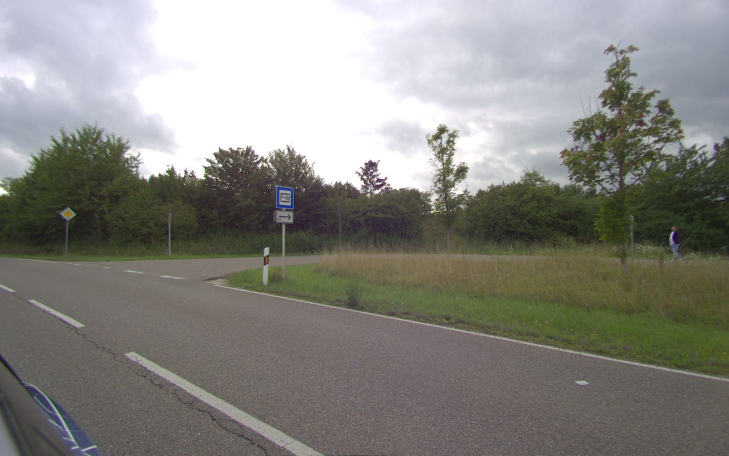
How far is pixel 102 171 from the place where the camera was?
30030mm

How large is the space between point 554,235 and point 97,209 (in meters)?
34.2

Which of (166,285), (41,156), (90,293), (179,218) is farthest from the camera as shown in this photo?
(41,156)

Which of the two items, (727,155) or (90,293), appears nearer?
(90,293)

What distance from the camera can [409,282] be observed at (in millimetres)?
10180

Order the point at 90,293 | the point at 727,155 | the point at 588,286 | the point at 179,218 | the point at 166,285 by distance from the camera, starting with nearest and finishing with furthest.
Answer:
the point at 588,286 < the point at 90,293 < the point at 166,285 < the point at 179,218 < the point at 727,155

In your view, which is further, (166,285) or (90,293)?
(166,285)

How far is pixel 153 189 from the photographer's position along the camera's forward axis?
96.6 feet

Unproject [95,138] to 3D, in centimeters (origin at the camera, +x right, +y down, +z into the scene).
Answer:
(-2011, -651, 2888)

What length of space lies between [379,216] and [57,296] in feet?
67.7

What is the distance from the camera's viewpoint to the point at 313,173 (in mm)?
29599

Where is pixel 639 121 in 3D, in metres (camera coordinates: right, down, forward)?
(6.37, -2.33, 8.60)

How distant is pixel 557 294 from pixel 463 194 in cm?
723

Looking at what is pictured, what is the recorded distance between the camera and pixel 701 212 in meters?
26.3

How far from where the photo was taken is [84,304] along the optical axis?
7974mm

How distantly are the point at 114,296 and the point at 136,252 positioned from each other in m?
19.0

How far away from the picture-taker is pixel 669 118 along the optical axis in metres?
9.84

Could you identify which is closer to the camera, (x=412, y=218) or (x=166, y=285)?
(x=166, y=285)

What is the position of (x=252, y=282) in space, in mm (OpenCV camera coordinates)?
(-3086, 1561, 10974)

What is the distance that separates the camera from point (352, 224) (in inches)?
1176

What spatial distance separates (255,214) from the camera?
93.7ft

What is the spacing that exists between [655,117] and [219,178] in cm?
2780

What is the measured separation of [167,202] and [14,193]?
1778cm
